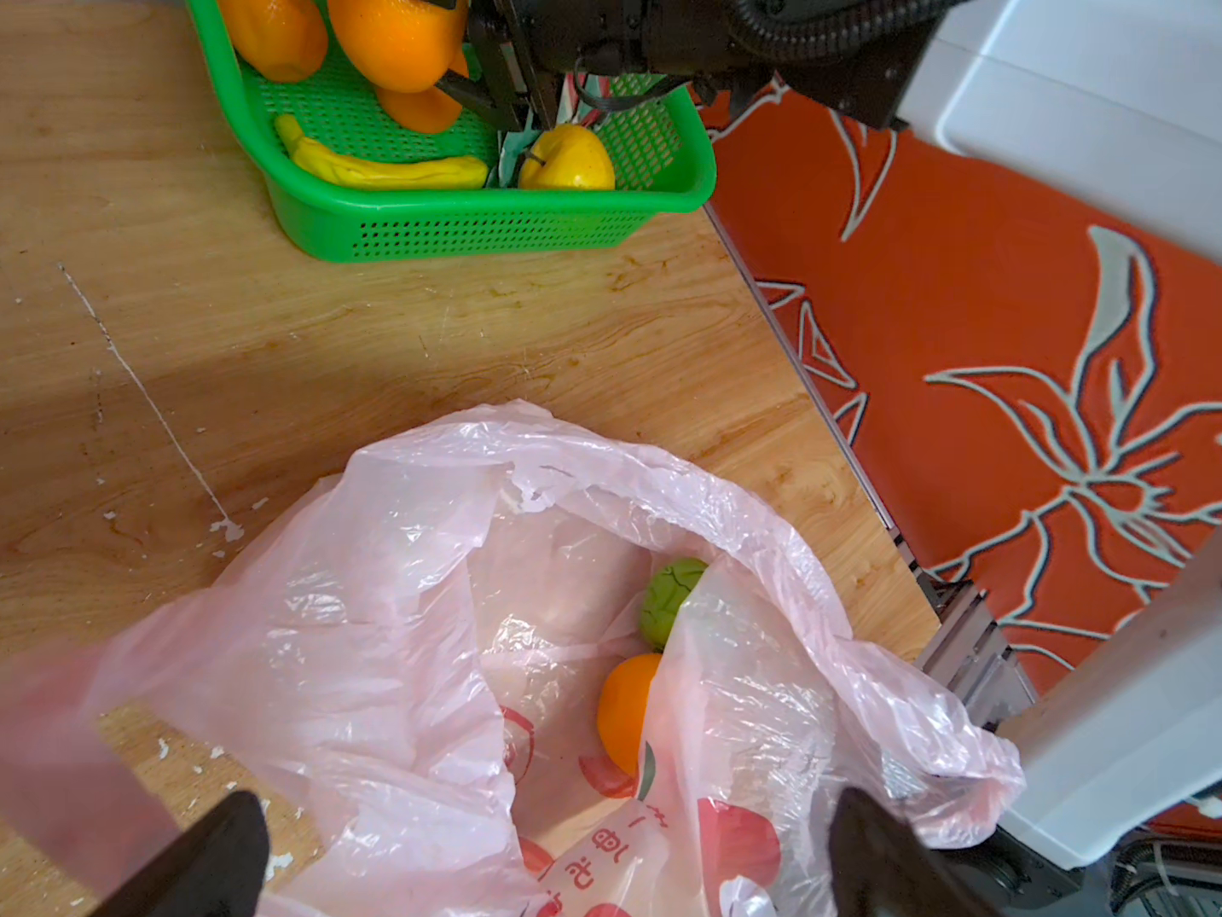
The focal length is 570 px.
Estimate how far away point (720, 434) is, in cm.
53.2
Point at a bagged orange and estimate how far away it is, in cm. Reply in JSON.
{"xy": [628, 710], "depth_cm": 35.7}
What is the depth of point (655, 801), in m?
0.299
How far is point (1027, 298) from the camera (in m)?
0.520
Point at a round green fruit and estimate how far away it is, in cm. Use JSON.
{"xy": [674, 597], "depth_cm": 37.7}
